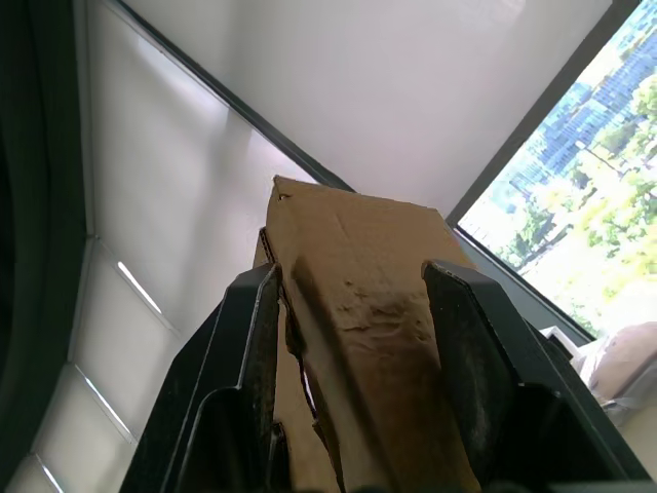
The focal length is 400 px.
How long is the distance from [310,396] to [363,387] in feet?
0.071

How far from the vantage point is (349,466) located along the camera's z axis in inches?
3.20

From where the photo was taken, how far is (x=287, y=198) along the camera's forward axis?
11.9 cm

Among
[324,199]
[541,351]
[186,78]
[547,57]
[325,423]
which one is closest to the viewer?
[541,351]

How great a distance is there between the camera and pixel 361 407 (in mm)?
80

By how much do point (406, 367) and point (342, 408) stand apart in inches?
0.67

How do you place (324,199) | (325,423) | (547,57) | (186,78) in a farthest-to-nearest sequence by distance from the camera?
(186,78)
(547,57)
(324,199)
(325,423)

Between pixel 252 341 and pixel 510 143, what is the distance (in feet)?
2.687

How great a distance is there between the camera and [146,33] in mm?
1088

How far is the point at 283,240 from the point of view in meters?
0.117

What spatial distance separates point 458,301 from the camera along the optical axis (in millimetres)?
79

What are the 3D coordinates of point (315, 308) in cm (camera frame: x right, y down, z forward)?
(-0.3, 1.6, 9.8)

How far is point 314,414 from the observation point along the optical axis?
0.322ft

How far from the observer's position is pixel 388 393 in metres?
0.083

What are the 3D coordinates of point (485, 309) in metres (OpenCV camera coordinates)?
(0.028, 0.012, 0.071)

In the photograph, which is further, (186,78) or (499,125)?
(186,78)

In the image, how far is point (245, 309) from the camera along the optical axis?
7.5 centimetres

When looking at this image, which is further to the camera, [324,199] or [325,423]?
[324,199]

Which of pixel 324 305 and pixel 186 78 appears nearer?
pixel 324 305

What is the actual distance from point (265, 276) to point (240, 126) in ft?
3.514

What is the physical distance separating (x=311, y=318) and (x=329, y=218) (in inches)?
1.36

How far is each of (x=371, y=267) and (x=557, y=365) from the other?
0.056m

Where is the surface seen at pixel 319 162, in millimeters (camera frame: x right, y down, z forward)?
(-24, -198, 1007)
